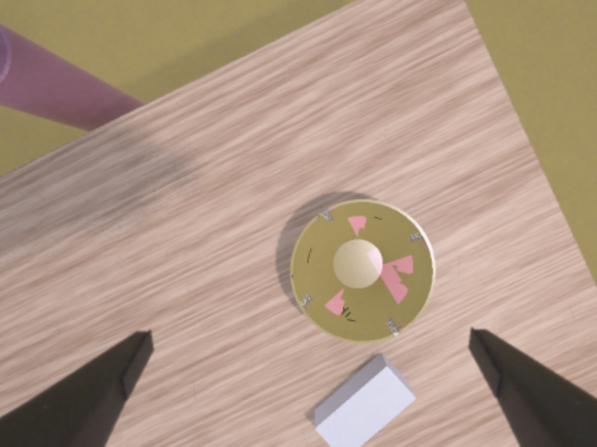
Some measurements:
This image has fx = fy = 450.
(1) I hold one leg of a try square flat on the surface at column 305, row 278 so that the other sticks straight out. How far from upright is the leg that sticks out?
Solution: 55°
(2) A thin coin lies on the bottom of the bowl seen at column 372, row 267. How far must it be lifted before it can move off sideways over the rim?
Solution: 57mm
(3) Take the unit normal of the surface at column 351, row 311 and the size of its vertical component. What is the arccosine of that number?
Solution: 52°
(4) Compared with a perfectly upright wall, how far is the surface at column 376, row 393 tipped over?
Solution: 90°
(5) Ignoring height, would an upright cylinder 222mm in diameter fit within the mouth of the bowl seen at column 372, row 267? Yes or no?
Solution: no
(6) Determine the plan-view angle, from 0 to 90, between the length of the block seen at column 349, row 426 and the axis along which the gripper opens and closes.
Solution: 41°
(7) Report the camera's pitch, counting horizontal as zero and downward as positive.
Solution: 86°
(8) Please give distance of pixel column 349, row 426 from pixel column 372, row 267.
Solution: 170mm
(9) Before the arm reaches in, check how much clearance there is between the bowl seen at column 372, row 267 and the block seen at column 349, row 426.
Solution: 36mm
